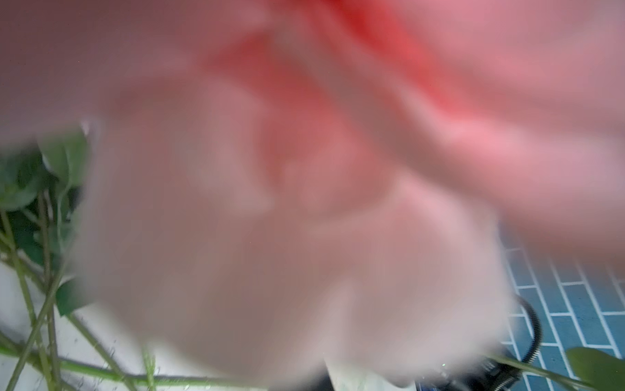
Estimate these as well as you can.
Prompt: Let me know the depth of the surface at (x=51, y=180). (in millimeters) Answer in JSON.
Response: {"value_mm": 175}

Prompt: closest to cam between the surface at (x=553, y=316) and the surface at (x=60, y=231)? Answer in JSON.
Response: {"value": "surface at (x=60, y=231)"}

Prompt: Camera distance of the surface at (x=34, y=298) in millimeters? Answer in JSON.
Response: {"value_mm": 174}

Prompt: Let me know whether the surface at (x=50, y=238) is farther from the camera than 100 mm. Answer in JSON.
Response: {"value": true}

Prompt: Tell me the distance between the surface at (x=50, y=238) and the surface at (x=43, y=360). (in millimeters) Answer in JSON.
Response: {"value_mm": 91}

Prompt: Range to the surface at (x=59, y=199) in millimeters? Answer in JSON.
Response: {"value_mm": 180}

Prompt: Please tell me the depth of the surface at (x=43, y=360) as seen from the camera. (in millimeters) Answer in JSON.
Response: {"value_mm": 167}

